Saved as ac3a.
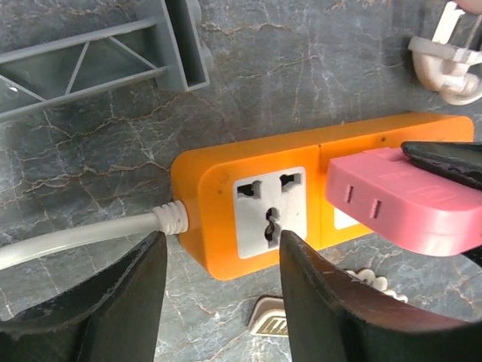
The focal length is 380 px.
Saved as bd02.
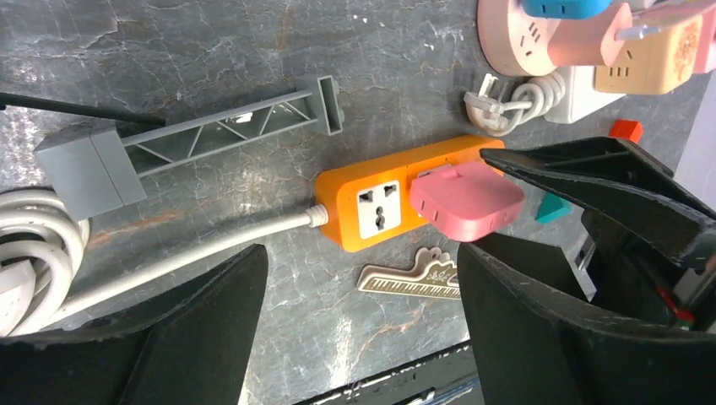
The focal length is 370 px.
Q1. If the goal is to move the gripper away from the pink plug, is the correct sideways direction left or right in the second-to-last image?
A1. left

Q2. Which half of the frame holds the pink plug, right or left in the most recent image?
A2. right

